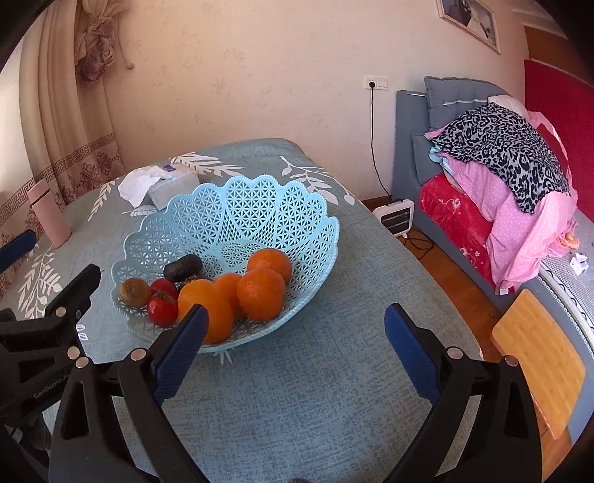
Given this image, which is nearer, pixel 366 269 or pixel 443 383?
pixel 443 383

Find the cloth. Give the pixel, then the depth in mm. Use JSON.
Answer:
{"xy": [297, 409], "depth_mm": 121}

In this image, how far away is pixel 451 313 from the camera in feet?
0.501

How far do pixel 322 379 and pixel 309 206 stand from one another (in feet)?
0.531

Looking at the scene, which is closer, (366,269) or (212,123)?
(366,269)

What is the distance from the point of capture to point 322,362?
0.146m

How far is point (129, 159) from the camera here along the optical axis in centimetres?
96.8

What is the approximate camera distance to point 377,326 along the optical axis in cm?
15.9

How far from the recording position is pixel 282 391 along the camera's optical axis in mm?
132

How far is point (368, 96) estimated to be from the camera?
44.80 inches

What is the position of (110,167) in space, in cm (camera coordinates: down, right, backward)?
(-41.0, -98.6, -87.5)

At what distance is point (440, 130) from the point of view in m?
1.071

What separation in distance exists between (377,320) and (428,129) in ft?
5.034

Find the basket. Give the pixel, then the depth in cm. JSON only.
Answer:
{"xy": [238, 208], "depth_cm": 27.5}

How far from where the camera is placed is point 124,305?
0.141m

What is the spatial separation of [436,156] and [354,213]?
48.44 inches

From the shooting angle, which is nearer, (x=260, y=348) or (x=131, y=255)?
(x=260, y=348)

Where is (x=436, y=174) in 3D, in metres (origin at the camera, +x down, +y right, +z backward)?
(-0.424, 0.874, -1.166)

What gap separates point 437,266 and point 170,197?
130.9 centimetres
